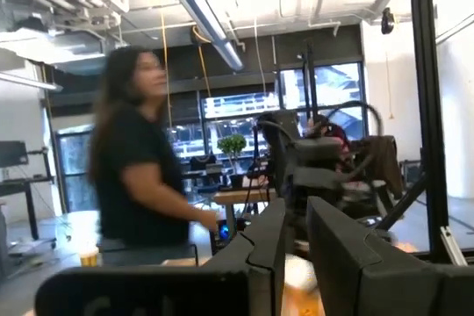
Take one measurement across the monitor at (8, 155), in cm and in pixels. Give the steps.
Physical span ≈ 31.5 cm
Endpoints: (8, 141), (8, 167)
Span in the image = 167 − 141 = 26 px
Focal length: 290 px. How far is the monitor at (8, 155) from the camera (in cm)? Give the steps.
Distance = focal length × physical span / span in the image = 290 × 31.5 / 26 = 351.3 cm
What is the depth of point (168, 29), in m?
4.169
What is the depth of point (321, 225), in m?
0.083
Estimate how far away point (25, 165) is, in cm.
366.4
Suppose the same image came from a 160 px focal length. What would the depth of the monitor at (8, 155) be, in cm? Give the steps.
Distance = focal length × physical span / span in the image = 160 × 31.5 / 26 = 193.8 cm
